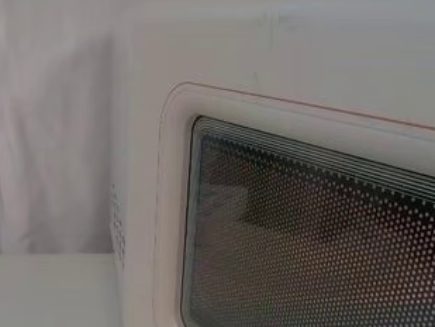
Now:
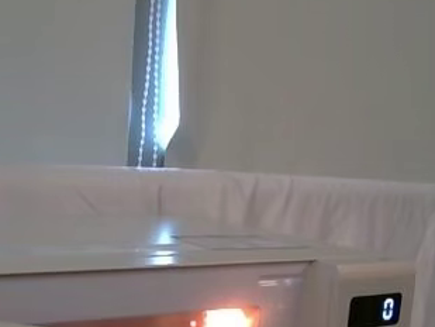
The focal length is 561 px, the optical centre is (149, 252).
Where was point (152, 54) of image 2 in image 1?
out of view
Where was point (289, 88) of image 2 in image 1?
out of view
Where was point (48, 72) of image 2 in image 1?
out of view
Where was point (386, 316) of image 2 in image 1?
out of view
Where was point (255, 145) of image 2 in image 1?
out of view
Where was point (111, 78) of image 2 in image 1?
out of view
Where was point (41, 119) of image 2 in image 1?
out of view
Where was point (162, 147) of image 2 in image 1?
out of view
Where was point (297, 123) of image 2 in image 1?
out of view
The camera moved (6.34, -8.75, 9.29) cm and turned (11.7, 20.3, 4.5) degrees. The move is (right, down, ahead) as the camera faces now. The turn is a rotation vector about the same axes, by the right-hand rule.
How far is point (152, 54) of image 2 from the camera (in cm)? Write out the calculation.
Same point in image 1: out of view, so can't triangulate
Depth by eye ≈ 90.2 cm
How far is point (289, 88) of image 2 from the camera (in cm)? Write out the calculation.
Same point in image 1: out of view, so can't triangulate
Depth by eye ≈ 99.3 cm
